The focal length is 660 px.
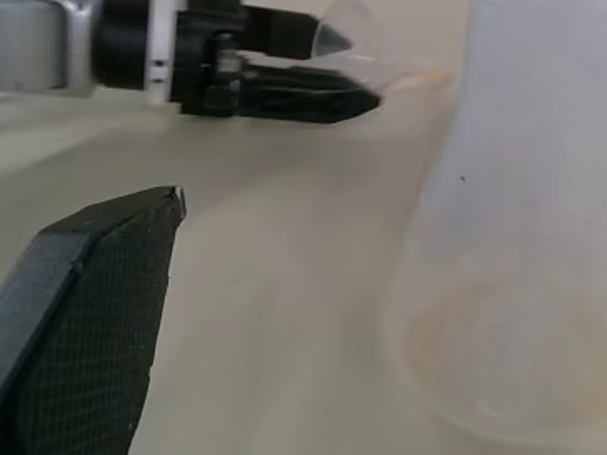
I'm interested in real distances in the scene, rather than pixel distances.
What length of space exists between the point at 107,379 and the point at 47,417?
0.01 meters

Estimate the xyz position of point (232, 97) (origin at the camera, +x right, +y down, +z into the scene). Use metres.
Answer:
(-0.034, -0.063, 0.318)

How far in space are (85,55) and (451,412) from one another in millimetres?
230

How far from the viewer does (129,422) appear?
0.08m

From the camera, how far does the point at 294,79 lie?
1.062ft

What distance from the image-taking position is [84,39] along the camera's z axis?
31.1 centimetres

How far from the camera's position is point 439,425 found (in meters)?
0.20

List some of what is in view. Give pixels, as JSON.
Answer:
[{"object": "funnel", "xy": [356, 39]}]

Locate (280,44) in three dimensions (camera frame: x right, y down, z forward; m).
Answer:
(-0.012, -0.100, 0.354)

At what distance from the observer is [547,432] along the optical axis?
195 mm

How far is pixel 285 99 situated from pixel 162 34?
65 mm

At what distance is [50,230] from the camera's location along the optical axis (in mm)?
79

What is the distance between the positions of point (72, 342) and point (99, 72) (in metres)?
0.28

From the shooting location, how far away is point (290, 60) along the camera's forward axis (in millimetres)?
368

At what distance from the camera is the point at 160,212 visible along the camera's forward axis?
96mm
